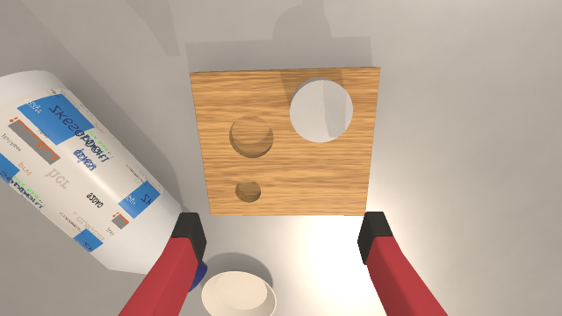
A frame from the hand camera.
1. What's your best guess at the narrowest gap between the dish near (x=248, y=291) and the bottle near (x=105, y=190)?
~21 mm
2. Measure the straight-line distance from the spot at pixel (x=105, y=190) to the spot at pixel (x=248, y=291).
~181 mm
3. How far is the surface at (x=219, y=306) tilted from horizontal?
~49 deg
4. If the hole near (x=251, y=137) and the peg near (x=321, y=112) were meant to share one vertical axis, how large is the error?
~55 mm
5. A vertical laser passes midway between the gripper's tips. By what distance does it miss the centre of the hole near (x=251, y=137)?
~39 mm
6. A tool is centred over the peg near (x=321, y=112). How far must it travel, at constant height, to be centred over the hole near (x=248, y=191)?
~89 mm
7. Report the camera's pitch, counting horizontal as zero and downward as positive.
~69 deg
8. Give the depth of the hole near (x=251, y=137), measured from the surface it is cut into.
~9 mm
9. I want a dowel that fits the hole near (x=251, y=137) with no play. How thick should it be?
~34 mm
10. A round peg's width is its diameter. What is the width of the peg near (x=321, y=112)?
~40 mm
